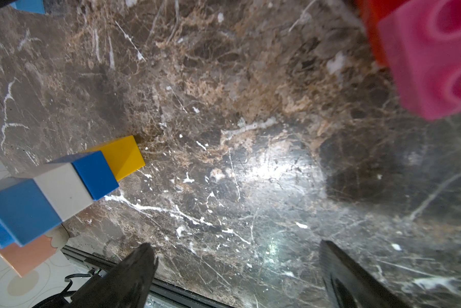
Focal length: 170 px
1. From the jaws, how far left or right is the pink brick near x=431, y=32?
47 millimeters right.
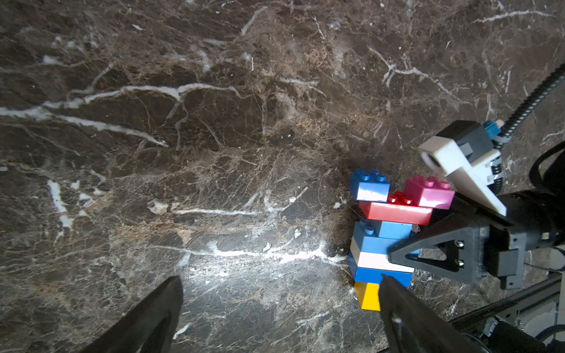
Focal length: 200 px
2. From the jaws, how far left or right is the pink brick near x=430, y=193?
150 millimeters right.
